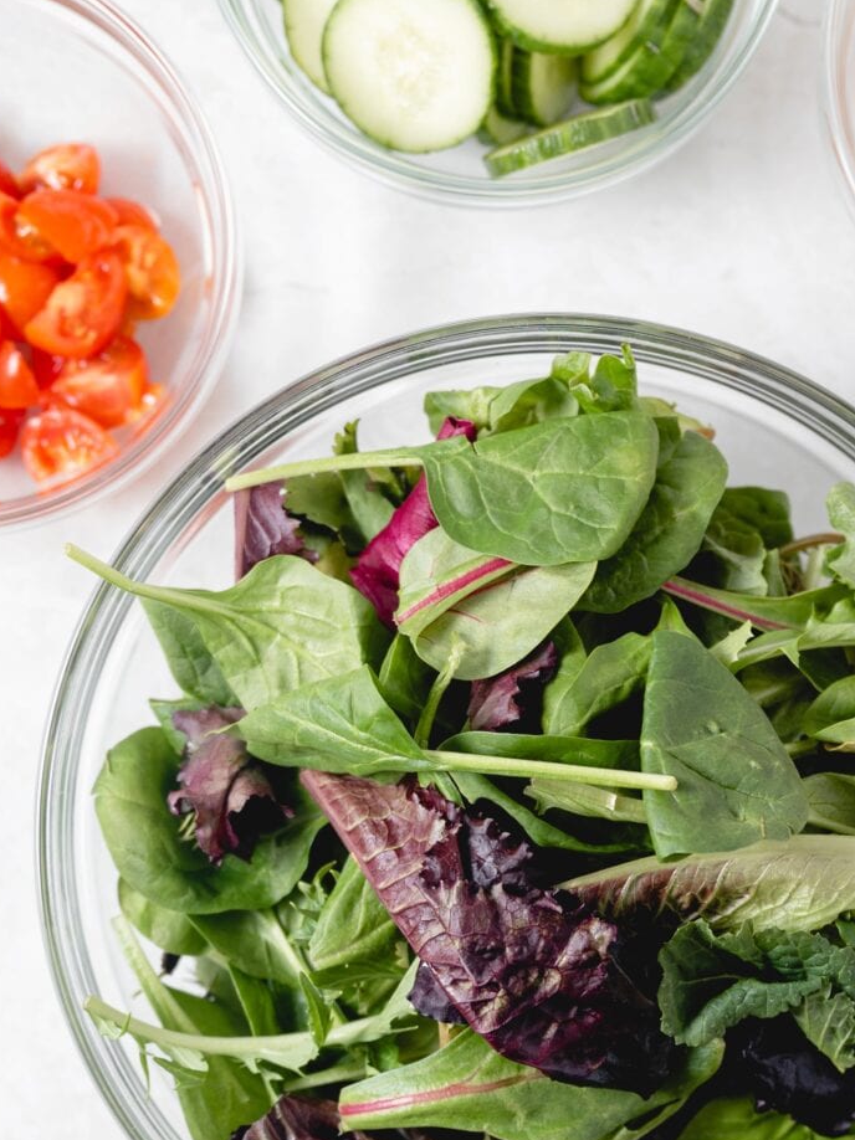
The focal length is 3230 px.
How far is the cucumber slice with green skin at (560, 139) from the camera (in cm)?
63.8
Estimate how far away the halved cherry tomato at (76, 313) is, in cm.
65.1
